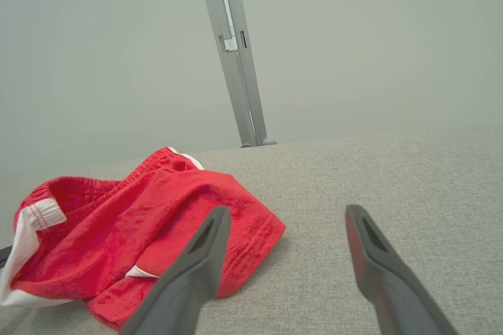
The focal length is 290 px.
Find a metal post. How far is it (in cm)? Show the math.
Pixel: (236, 63)
Edge pixels: (221, 66), (252, 59)
Size in pixels = sqrt((252 - 221)^2 + (66 - 59)^2) = 32 px
True size ≈ 6.7 cm
Distance = focal length * true size / size in pixels = 290 * 6.7 / 32 = 60.7 cm
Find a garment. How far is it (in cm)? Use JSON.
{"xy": [136, 234], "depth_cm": 22.6}
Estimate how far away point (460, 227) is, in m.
0.247
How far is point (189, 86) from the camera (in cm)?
64.3
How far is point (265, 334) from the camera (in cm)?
19.6
